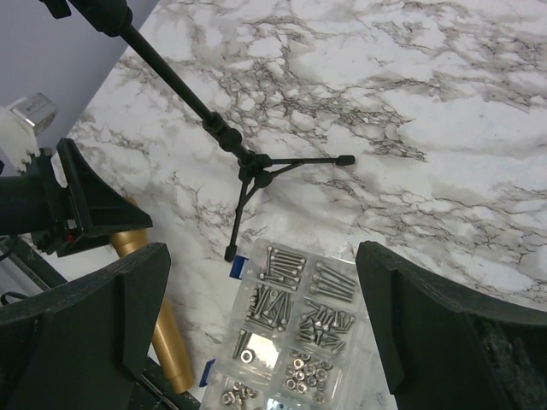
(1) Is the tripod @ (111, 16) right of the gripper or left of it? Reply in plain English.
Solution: Aligning the TCP with the tripod @ (111, 16) requires a shift to the left.
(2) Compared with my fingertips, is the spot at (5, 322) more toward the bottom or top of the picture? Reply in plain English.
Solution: The spot at (5, 322) is closer to the bottom edge than the fingertips.
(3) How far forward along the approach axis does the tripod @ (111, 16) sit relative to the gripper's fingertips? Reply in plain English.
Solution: Moving straight along its axis, the tool tip reaches the level of the tripod @ (111, 16) after 11.7 centimeters.
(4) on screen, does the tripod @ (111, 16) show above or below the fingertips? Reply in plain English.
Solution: The tripod @ (111, 16) appears above the fingertips in the photo.
